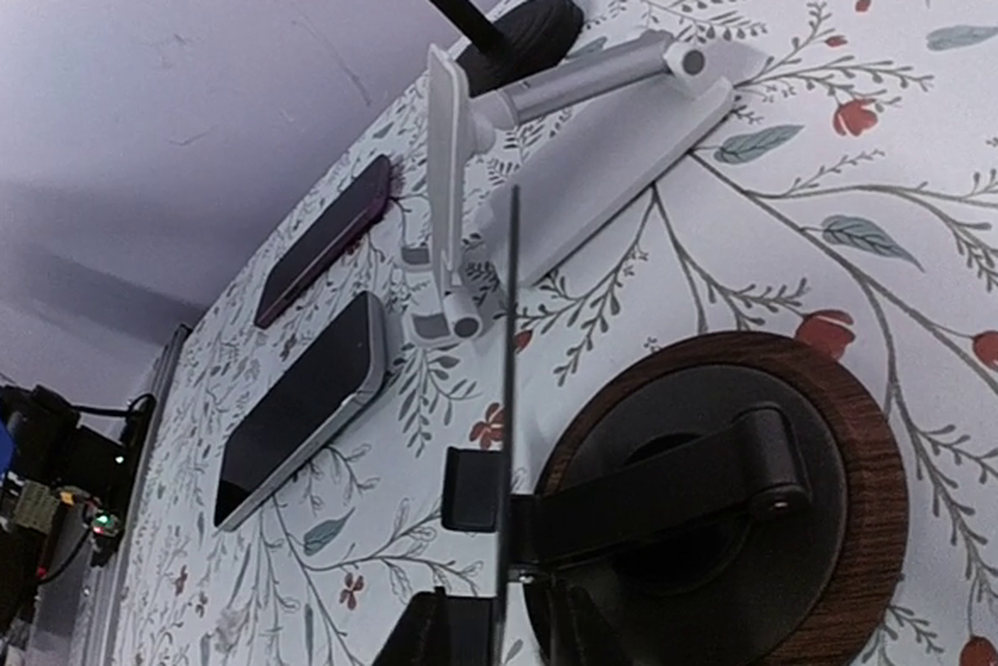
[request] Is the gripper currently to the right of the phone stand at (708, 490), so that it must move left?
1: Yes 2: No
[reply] 2
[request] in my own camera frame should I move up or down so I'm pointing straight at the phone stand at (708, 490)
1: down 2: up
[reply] 2
